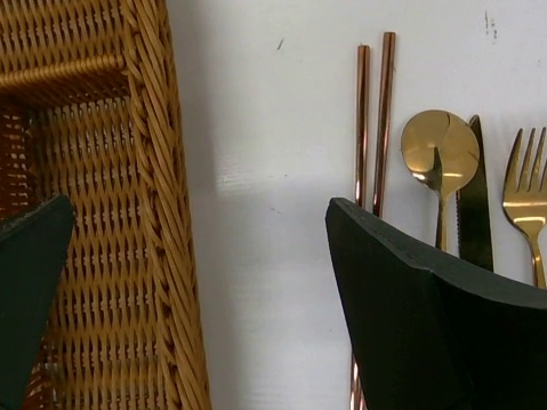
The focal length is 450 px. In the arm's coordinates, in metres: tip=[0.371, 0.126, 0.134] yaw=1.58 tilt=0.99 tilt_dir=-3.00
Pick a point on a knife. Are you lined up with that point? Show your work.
Knife: at (474, 222)
Spot straight below the gripper: (244, 203)
Error right in the image ≈ 0.126 m
Error up in the image ≈ -0.010 m
Image right, in the arm's axes = (cos(yaw), sin(yaw)) = (cos(1.58), sin(1.58)) = (-0.009, 1.000)
Image up, in the arm's axes = (-sin(yaw), cos(yaw)) = (-1.000, -0.009)
Move = error right × image right + error up × image up = 0.126 × (-0.009, 1.000) + (-0.010) × (-1.000, -0.009) = (0.009, 0.126) m
Goal = tip + move = (0.371, 0.126) + (0.009, 0.126) = (0.380, 0.252) m
Distance to move = √(0.009² + 0.126²) = 0.126 m
Lined up (within 0.02 m)? 0.126 ≥ 0.02, so no
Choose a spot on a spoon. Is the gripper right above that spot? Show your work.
Spoon: at (439, 146)
Spot straight below the gripper: (244, 203)
Error right in the image ≈ 0.108 m
Error up in the image ≈ 0.031 m
Image right, in the arm's axes = (cos(yaw), sin(yaw)) = (cos(1.58), sin(1.58)) = (-0.009, 1.000)
Image up, in the arm's axes = (-sin(yaw), cos(yaw)) = (-1.000, -0.009)
Move = error right × image right + error up × image up = 0.108 × (-0.009, 1.000) + 0.031 × (-1.000, -0.009) = (-0.032, 0.108) m
Goal = tip + move = (0.371, 0.126) + (-0.032, 0.108) = (0.339, 0.234) m
Distance to move = √((-0.032)² + 0.108²) = 0.113 m
Lined up (within 0.02 m)? 0.113 ≥ 0.02, so no
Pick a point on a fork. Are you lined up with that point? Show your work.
Fork: at (528, 187)
Spot straight below the gripper: (244, 203)
Error right in the image ≈ 0.153 m
Error up in the image ≈ 0.009 m
Image right, in the arm's axes = (cos(yaw), sin(yaw)) = (cos(1.58), sin(1.58)) = (-0.009, 1.000)
Image up, in the arm's axes = (-sin(yaw), cos(yaw)) = (-1.000, -0.009)
Move = error right × image right + error up × image up = 0.153 × (-0.009, 1.000) + 0.009 × (-1.000, -0.009) = (-0.010, 0.153) m
Goal = tip + move = (0.371, 0.126) + (-0.010, 0.153) = (0.361, 0.279) m
Distance to move = √((-0.010)² + 0.153²) = 0.153 m
Lined up (within 0.02 m)? 0.153 ≥ 0.02, so no
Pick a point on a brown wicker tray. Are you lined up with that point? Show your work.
Brown wicker tray: at (7, 79)
Spot straight below the gripper: (244, 203)
Error right in the image ≈ -0.112 m
Error up in the image ≈ 0.063 m
Image right, in the arm's axes = (cos(yaw), sin(yaw)) = (cos(1.58), sin(1.58)) = (-0.009, 1.000)
Image up, in the arm's axes = (-sin(yaw), cos(yaw)) = (-1.000, -0.009)
Move = error right × image right + error up × image up = -0.112 × (-0.009, 1.000) + 0.063 × (-1.000, -0.009) = (-0.062, -0.113) m
Goal = tip + move = (0.371, 0.126) + (-0.062, -0.113) = (0.309, 0.013) m
Distance to move = √((-0.062)² + (-0.113)²) = 0.129 m
Lined up (within 0.02 m)? 0.129 ≥ 0.02, so no
